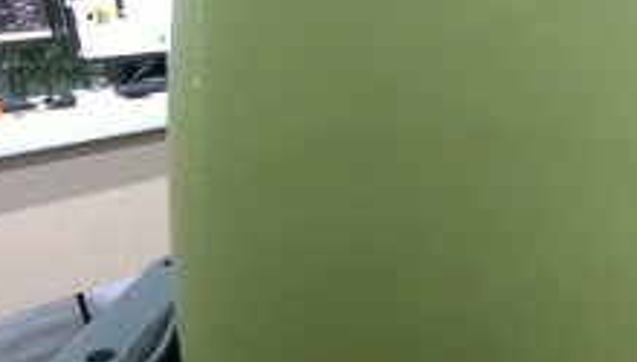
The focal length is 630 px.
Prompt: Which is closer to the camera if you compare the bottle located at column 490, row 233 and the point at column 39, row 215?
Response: The bottle located at column 490, row 233.

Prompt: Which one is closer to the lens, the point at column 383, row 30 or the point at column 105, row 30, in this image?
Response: The point at column 383, row 30.

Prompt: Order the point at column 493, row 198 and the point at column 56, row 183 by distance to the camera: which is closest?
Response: The point at column 493, row 198.

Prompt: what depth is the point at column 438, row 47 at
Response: Approximately 0.048 m.

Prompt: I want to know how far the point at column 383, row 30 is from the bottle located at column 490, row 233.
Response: Approximately 0.018 m.

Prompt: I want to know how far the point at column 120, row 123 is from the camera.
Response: Approximately 1.515 m.

